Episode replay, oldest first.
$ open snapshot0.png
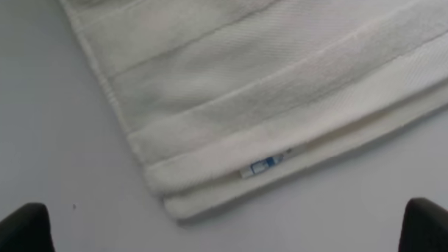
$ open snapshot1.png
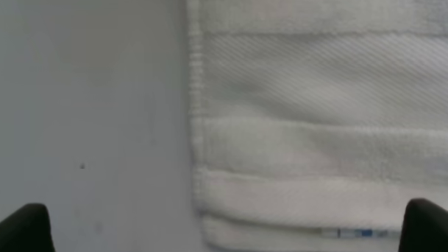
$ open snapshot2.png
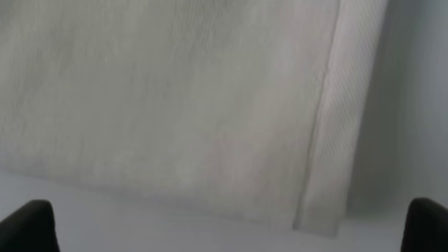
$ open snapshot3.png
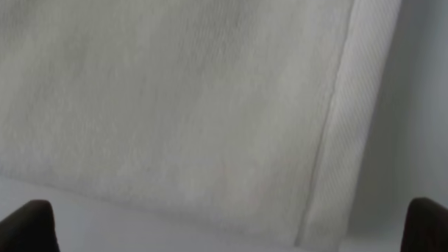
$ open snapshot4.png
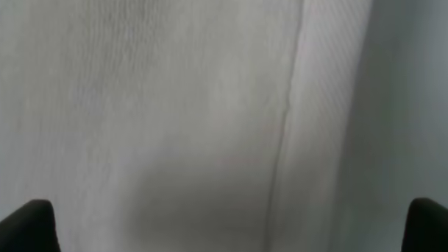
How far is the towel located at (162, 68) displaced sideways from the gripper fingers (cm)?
left by 2.1

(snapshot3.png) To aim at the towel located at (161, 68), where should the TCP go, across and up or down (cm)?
left by 2.8; up by 0.8

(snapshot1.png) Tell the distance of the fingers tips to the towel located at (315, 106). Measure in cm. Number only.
5.0

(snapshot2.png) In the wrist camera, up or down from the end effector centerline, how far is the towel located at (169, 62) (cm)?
up by 1.2

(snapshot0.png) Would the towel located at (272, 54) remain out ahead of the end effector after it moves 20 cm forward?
no

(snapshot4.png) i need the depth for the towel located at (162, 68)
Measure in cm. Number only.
14.9

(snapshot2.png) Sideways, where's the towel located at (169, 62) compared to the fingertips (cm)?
left by 2.4

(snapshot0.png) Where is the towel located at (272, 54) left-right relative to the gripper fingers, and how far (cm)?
right by 2.5

